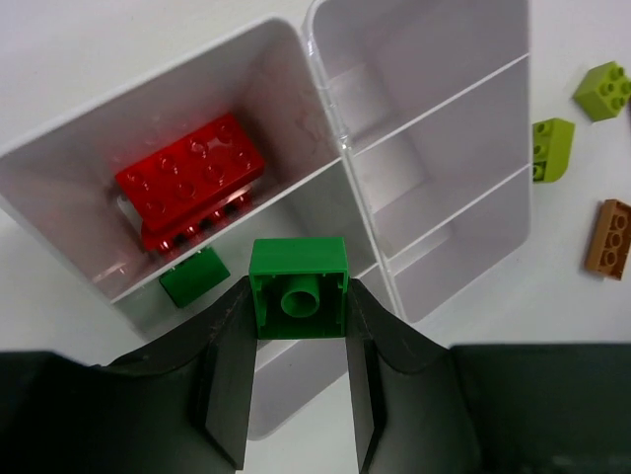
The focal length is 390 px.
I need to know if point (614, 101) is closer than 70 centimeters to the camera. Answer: yep
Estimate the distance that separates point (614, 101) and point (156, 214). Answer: approx. 35 centimeters
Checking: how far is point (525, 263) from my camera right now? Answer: approx. 31 centimeters
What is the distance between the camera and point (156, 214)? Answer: approx. 18 centimeters
